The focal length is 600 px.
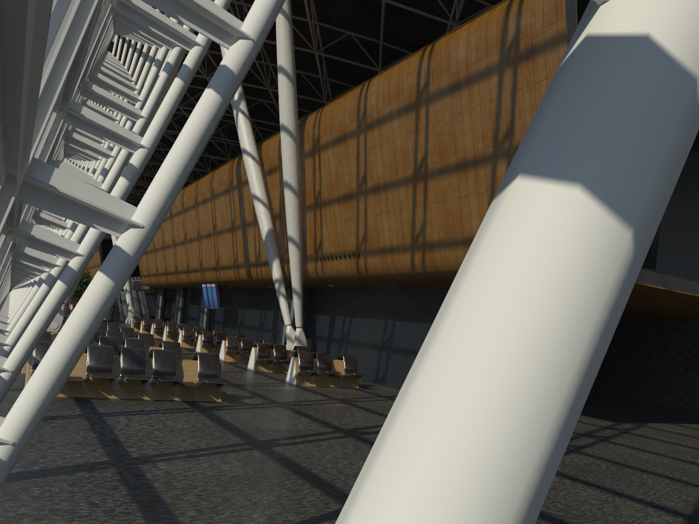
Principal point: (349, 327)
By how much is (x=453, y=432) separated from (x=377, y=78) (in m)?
16.2

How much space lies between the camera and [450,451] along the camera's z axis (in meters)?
0.42

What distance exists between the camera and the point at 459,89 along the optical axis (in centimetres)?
1250

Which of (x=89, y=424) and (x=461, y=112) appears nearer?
(x=89, y=424)

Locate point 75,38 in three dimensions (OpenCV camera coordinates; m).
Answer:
(-1.24, -1.31, 2.73)

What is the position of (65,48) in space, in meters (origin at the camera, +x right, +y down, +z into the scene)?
(-1.28, -1.26, 2.71)

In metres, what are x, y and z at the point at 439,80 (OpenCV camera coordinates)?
(1.94, -5.34, 12.99)

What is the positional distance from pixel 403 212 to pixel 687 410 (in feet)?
43.8

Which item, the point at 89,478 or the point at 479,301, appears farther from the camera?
the point at 89,478

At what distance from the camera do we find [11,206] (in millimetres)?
2604

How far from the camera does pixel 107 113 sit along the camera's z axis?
15255 mm

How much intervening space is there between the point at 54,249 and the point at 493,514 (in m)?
5.48

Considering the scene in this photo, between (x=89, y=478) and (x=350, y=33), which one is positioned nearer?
(x=89, y=478)

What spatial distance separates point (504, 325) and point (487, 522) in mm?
139

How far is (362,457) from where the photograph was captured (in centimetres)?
773

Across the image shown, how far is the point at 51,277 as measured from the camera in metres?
7.53

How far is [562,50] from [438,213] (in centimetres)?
440

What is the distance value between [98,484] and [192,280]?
94.0 ft

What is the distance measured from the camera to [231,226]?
26093 millimetres

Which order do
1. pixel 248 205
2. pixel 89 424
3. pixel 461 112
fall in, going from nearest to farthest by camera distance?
pixel 89 424 < pixel 461 112 < pixel 248 205

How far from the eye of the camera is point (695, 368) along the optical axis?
20994 millimetres

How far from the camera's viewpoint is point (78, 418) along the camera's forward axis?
8.28 metres

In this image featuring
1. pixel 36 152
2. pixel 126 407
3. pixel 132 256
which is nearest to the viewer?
pixel 132 256
